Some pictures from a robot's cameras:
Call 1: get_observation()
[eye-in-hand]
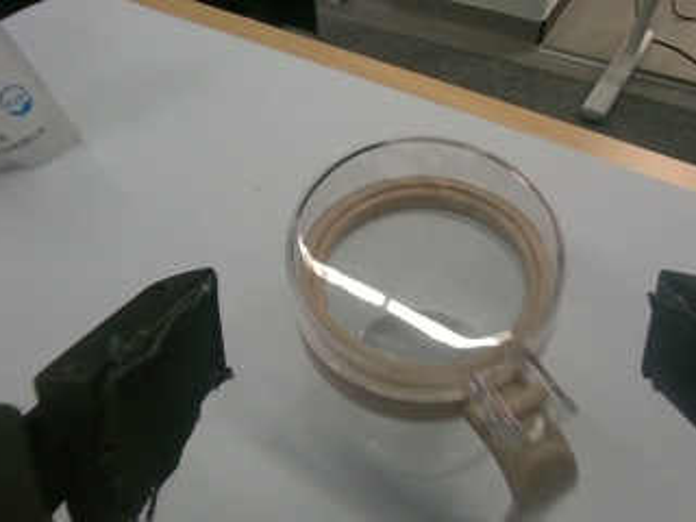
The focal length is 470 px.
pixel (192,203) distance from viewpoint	0.30 m
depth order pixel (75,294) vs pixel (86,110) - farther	Pixel (86,110)
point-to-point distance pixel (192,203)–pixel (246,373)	0.12 m
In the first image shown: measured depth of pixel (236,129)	0.33 m
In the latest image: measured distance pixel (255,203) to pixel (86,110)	0.17 m
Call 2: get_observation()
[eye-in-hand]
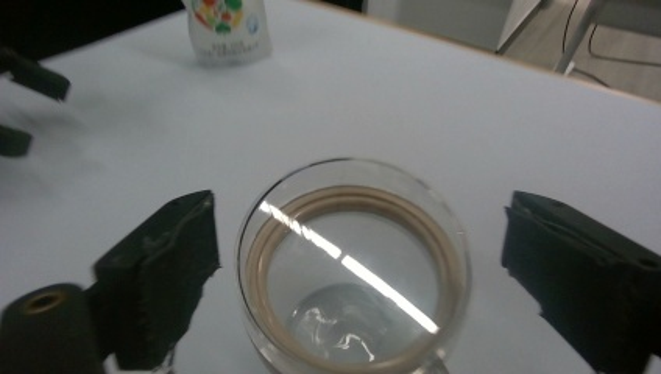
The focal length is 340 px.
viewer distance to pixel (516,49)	1.71 m
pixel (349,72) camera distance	0.38 m
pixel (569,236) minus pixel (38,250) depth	-0.16 m
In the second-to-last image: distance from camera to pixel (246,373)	0.23 m
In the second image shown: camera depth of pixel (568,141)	0.30 m
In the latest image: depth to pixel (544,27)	1.87 m
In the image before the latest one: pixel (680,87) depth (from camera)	1.32 m
